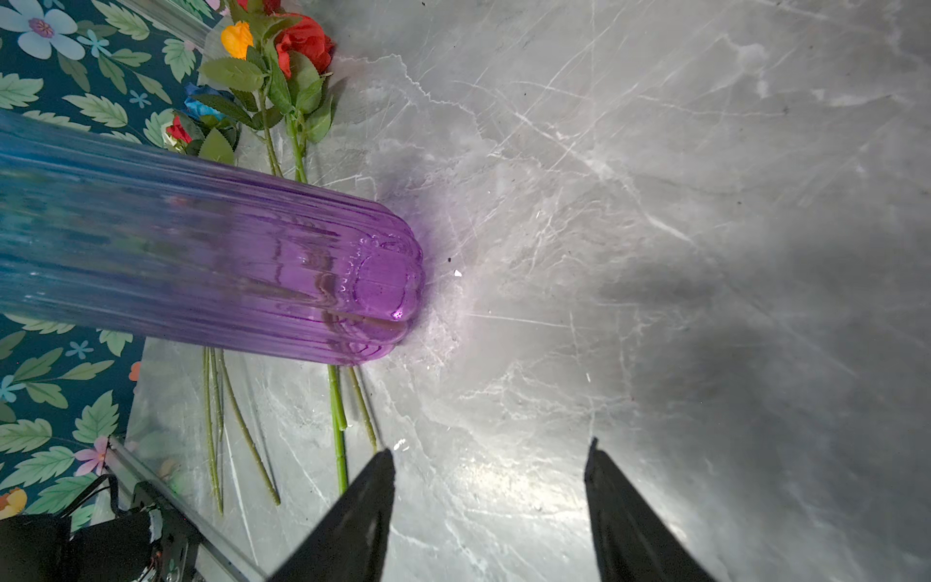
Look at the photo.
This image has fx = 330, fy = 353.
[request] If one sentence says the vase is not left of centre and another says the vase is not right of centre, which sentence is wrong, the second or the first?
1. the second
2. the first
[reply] 2. the first
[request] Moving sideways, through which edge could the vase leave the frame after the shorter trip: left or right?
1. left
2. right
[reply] 1. left
